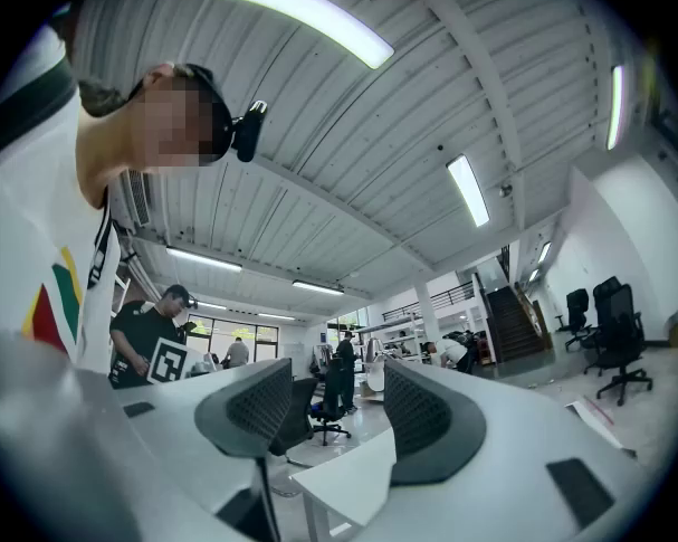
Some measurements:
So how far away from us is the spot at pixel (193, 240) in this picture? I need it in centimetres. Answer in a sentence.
The range from the camera to the spot at pixel (193, 240) is 224 centimetres.
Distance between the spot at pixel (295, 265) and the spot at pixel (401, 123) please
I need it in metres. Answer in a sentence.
The spot at pixel (401, 123) lies at a distance from the spot at pixel (295, 265) of about 2.66 metres.
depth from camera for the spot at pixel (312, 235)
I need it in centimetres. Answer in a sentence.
In camera coordinates, the spot at pixel (312, 235) has a depth of 246 centimetres.
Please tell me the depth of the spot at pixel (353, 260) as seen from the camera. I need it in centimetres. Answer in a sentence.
The estimated depth of the spot at pixel (353, 260) from the camera is 310 centimetres.
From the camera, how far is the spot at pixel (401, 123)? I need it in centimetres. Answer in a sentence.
The spot at pixel (401, 123) lies at roughly 122 centimetres from the camera.
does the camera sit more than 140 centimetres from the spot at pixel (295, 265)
yes
